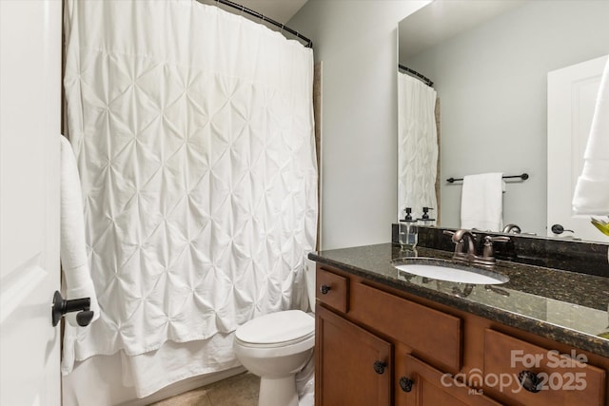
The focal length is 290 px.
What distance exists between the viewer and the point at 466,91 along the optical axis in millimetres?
1310

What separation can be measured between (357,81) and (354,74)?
0.06m

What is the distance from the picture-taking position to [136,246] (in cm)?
150

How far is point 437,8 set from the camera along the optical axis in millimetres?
1420

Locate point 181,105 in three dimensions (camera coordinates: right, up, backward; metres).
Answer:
(-0.70, 0.55, -1.63)

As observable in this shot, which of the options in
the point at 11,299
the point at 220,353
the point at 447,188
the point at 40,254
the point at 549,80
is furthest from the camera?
the point at 220,353

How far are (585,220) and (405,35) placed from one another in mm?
1198

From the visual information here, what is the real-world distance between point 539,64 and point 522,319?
3.31ft

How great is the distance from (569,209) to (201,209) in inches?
66.0

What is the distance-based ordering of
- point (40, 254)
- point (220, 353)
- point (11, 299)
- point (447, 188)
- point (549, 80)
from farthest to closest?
point (220, 353) > point (447, 188) > point (549, 80) > point (40, 254) > point (11, 299)

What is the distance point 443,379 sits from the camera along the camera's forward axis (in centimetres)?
74

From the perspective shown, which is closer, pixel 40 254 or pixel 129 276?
pixel 40 254

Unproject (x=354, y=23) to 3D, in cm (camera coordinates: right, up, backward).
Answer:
(32, 116, -185)

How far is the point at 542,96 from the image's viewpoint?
107 cm

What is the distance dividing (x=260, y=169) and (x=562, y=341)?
1.63 m

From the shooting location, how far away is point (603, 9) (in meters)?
0.95

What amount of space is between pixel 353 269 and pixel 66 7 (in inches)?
70.2

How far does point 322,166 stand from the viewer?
7.20ft

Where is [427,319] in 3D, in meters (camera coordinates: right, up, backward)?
(0.34, -0.32, -0.79)

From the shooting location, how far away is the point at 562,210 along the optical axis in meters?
1.03

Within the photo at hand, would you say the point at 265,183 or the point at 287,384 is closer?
the point at 287,384

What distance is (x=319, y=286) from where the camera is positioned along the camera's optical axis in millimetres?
1227
